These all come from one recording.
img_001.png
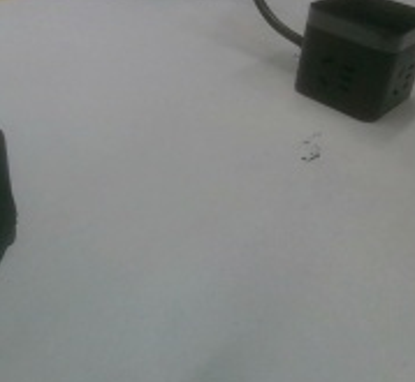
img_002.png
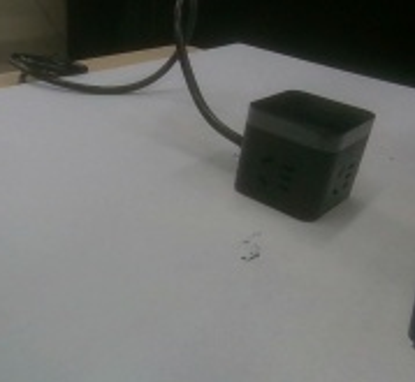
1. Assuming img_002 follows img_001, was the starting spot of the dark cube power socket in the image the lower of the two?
No
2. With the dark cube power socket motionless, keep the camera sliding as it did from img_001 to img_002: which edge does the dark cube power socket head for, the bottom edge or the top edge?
The bottom edge
